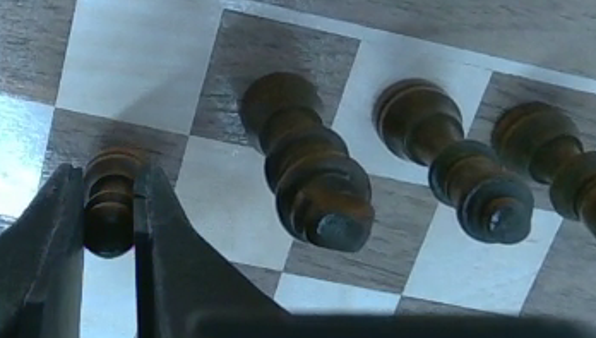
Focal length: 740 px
pixel (4, 184) or pixel (420, 249) in front - pixel (4, 184)
the small dark chessman at (112, 179) distance from lens - 6.0 inches
depth reading for pixel (11, 237) - 3.9 inches
pixel (536, 55) depth (from camera) - 6.8 inches
pixel (487, 199) or pixel (185, 21) farther away - pixel (185, 21)
pixel (153, 88) distance to camera - 6.2 inches
3D dist pixel (153, 88) to the small dark chessman at (112, 179) - 0.9 inches
distance pixel (4, 184) to pixel (487, 199) - 4.0 inches
